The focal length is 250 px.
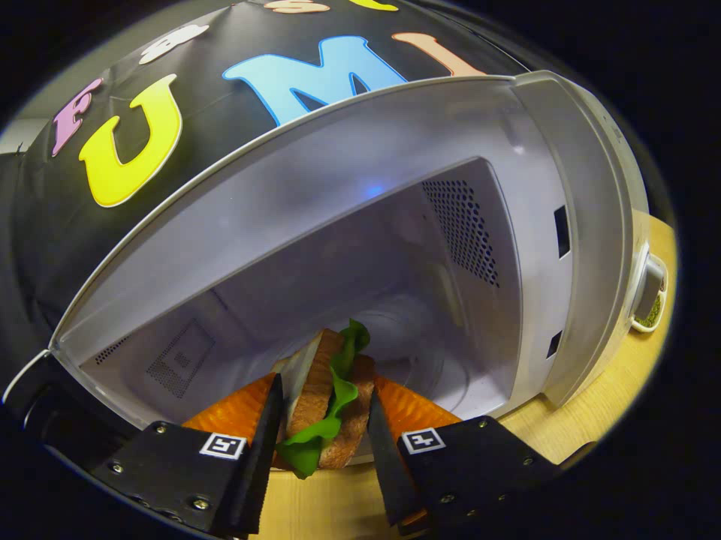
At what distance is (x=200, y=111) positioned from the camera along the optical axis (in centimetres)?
28.1

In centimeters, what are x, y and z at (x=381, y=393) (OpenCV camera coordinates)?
(1.3, 7.0, 10.8)

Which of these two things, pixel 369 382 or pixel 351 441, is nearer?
pixel 351 441

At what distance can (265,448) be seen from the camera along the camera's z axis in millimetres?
59

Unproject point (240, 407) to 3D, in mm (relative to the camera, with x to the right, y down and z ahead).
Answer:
(-50, 70, 81)

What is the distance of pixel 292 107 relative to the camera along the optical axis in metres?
0.32

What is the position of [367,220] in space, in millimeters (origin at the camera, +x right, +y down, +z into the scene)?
(9, -64, 273)

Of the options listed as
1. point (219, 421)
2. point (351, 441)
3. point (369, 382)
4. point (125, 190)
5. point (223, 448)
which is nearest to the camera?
point (223, 448)

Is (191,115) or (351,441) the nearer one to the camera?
(351,441)

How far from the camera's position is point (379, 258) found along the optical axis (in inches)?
11.71

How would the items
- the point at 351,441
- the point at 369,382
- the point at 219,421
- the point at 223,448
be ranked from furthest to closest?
the point at 369,382, the point at 351,441, the point at 219,421, the point at 223,448

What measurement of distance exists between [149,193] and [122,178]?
8.6 cm

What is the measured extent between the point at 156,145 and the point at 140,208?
0.476 ft

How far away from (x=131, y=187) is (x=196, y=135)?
0.552ft

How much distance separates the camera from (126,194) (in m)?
0.26

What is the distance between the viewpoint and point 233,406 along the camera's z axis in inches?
3.15

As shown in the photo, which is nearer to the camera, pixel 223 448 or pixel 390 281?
pixel 223 448

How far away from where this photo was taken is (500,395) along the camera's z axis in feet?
0.44

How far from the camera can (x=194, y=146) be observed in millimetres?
301

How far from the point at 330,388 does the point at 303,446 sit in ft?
0.12

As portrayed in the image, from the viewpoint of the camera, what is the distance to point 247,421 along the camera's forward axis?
2.78 inches

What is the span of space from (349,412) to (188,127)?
1.727 feet

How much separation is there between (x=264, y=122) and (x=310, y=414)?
1.499 feet
